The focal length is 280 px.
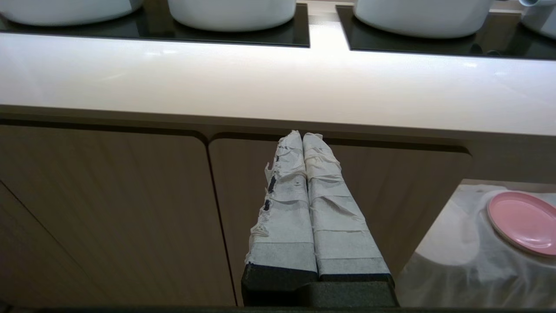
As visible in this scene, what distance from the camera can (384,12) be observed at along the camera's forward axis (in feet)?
2.17

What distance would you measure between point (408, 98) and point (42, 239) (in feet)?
2.77

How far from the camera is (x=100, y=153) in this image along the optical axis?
462 mm

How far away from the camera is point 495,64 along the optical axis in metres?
0.57

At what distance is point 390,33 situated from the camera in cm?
69.3

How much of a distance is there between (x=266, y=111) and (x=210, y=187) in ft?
0.59

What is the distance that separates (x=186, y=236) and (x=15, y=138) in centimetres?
34.0

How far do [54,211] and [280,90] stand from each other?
53.0cm

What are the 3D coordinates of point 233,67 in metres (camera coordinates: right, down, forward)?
(-0.083, -0.173, 0.525)

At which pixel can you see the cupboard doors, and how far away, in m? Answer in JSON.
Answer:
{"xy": [109, 209], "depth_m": 0.563}

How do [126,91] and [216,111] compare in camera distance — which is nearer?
[216,111]

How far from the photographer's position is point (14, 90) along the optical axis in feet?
1.46

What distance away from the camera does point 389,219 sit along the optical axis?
0.53 meters

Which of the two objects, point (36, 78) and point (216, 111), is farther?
point (36, 78)

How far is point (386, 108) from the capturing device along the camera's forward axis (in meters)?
0.43

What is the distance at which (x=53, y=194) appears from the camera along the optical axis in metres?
0.55

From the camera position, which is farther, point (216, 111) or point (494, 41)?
point (494, 41)

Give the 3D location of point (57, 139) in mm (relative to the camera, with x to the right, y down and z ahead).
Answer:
(-354, -34, 450)
